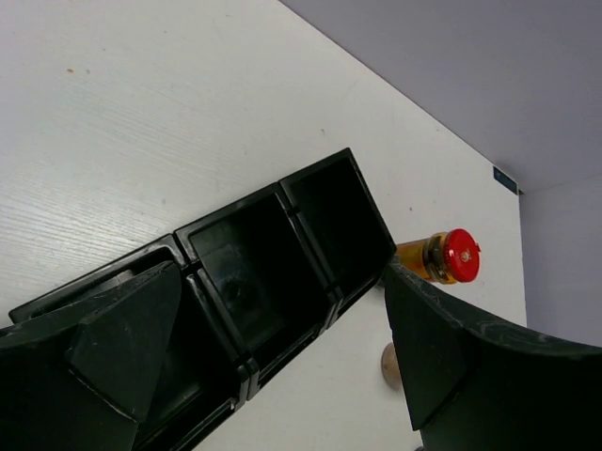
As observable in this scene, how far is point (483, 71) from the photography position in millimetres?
606

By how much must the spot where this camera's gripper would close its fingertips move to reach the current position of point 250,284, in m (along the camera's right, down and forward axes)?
(-0.043, 0.045, 0.268)

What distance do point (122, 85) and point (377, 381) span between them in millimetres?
477

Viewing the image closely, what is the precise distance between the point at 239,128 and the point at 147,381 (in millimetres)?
379

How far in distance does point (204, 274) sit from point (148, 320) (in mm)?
194

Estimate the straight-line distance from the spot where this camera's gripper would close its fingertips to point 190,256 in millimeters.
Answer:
175

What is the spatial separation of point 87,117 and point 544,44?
0.628 meters

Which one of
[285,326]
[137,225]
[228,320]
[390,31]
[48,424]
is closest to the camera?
[48,424]

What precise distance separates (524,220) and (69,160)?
3.169 feet

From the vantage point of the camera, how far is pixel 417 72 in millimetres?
629

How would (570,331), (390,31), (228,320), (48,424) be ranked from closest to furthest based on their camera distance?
1. (48,424)
2. (228,320)
3. (390,31)
4. (570,331)

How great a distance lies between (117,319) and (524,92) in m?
0.746

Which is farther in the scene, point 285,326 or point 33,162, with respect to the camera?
point 285,326

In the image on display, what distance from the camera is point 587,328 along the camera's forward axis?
736mm

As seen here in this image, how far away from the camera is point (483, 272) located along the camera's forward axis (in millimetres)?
715

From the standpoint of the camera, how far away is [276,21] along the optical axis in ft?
1.722

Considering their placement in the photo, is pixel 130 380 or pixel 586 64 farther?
pixel 586 64

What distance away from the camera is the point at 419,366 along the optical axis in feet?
0.348

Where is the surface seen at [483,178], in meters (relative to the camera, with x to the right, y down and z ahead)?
(0.410, -0.108, 0.792)

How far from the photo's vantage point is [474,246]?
0.456 meters

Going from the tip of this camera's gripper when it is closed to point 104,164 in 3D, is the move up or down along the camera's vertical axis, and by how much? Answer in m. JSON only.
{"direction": "up", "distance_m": 0.079}

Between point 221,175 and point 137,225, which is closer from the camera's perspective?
point 137,225

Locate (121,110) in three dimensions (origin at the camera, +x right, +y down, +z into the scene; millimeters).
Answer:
(-176, -122, 375)

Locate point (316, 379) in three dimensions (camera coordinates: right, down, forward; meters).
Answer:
(0.027, 0.182, 0.446)

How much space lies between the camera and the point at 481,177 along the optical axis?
0.785 metres

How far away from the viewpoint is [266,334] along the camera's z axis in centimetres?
41.4

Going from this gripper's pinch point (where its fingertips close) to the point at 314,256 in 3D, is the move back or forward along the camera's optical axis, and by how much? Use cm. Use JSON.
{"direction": "forward", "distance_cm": 23.3}
